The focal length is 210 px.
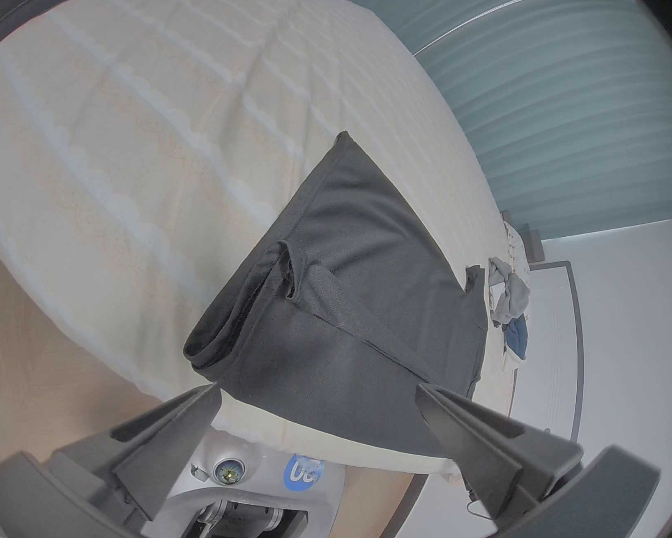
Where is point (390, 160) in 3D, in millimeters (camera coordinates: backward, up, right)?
(-309, 166, 85)

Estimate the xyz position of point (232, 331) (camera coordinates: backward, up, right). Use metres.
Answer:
(-0.119, -0.038, -0.064)

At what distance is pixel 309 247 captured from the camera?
7.03 inches

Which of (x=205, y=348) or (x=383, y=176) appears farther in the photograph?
(x=383, y=176)

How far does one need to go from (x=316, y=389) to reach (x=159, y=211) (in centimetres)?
17.5

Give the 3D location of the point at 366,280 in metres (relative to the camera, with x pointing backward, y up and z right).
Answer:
(-0.220, -0.012, 0.032)

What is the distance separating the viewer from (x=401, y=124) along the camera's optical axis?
375mm

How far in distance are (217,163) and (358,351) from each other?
20.2 centimetres

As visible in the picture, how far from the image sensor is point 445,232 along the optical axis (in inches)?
16.03

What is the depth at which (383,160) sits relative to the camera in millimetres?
296

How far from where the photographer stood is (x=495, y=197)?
143.9 cm

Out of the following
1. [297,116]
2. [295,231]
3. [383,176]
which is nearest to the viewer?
[295,231]

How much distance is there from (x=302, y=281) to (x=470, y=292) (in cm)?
42.4

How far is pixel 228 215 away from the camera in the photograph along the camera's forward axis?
14.2 cm

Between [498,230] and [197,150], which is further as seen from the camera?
[498,230]

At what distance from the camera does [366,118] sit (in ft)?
0.962

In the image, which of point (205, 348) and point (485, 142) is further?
point (485, 142)

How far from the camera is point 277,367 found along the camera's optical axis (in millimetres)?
138

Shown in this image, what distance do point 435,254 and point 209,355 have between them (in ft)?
1.121

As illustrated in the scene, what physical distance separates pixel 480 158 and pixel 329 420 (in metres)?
1.761

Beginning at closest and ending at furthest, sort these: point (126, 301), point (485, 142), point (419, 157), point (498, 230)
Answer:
point (126, 301)
point (419, 157)
point (498, 230)
point (485, 142)

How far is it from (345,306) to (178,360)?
0.141 meters

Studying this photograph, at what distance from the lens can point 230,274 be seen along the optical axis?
13.7 cm
